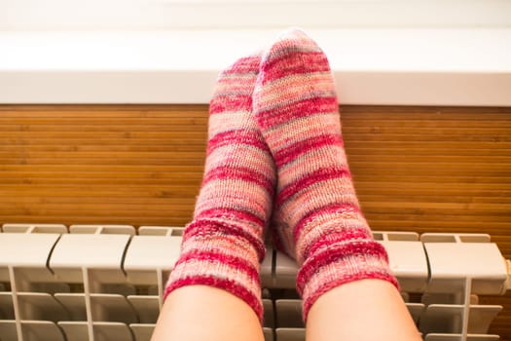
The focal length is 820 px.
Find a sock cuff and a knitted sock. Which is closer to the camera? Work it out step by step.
Sock cuff: at (342, 270), depth ≈ 76.9 cm
Knitted sock: at (312, 170), depth ≈ 89.5 cm
Depths: 76.9 < 89.5
Answer: sock cuff
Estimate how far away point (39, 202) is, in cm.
92.4
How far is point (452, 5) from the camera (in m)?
0.950
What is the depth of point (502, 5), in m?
0.945
